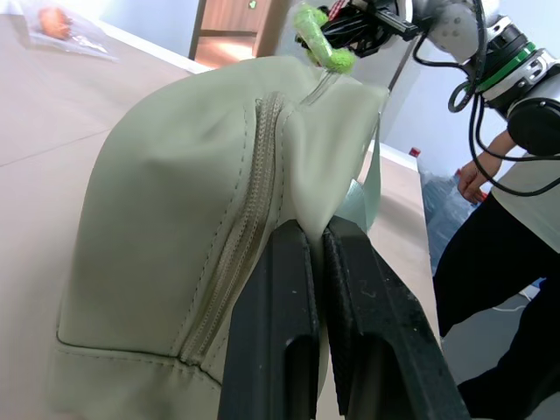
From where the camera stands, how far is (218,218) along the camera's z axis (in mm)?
102

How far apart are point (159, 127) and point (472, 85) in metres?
0.353

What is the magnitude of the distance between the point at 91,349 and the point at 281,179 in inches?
3.48

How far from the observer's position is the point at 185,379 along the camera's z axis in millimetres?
109

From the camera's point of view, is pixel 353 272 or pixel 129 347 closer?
pixel 353 272

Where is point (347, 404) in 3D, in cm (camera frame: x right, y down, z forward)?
(1.2, 3.9, 6.7)

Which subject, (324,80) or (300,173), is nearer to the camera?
(300,173)

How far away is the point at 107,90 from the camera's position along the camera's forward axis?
476 millimetres

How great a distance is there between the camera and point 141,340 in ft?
0.366

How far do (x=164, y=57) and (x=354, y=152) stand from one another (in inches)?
28.57

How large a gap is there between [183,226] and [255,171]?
0.028m

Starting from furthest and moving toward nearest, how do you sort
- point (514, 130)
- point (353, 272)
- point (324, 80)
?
point (514, 130), point (324, 80), point (353, 272)

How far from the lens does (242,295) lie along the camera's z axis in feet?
0.212

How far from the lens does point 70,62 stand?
51.2cm

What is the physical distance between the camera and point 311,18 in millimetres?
300

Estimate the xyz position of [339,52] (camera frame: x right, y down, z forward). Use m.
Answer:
(0.048, -0.138, 0.303)

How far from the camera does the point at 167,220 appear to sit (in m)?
0.105

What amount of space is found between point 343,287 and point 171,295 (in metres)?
0.065

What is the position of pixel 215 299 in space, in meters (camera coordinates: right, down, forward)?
(-0.021, 0.028, 0.104)

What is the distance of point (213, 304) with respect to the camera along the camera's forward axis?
0.104 meters

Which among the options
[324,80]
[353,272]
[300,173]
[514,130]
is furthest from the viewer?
[514,130]

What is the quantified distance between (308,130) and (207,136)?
0.102ft

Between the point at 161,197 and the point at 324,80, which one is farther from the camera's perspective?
the point at 324,80
